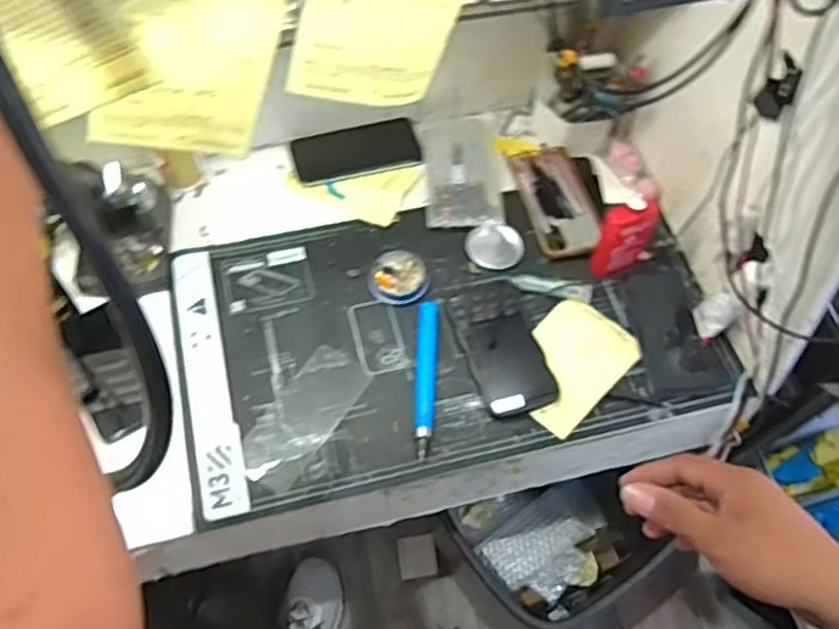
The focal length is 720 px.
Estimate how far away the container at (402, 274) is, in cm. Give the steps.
Edges: (368, 277), (429, 278)
True span parallel to the image plane ≈ 6.9 cm
Span in pixels = √((429 - 368)² + (278 - 277)²) = 61 px
Distance from the camera = focal length × true span / span in pixels = 720 × 6.9 / 61 = 81.4 cm
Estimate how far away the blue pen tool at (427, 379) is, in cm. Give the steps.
Edges: (429, 299), (422, 458)
True span parallel to the image plane ≈ 17.0 cm
Span in pixels = √((429 - 422)² + (458 - 299)²) = 159 px
Distance from the camera = focal length × true span / span in pixels = 720 × 17.0 / 159 = 77.0 cm
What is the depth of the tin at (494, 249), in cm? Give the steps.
Edges: (464, 246), (525, 246)
True span parallel to the image plane ≈ 7.2 cm
Span in pixels = 525 - 464 = 61 px
Distance from the camera = focal length × true span / span in pixels = 720 × 7.2 / 61 = 85.0 cm
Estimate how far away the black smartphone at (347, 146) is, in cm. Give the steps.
Edges: (292, 166), (419, 140)
True span parallel to the image plane ≈ 16.5 cm
Span in pixels = √((419 - 292)² + (166 - 140)²) = 130 px
Distance from the camera = focal length × true span / span in pixels = 720 × 16.5 / 130 = 91.4 cm
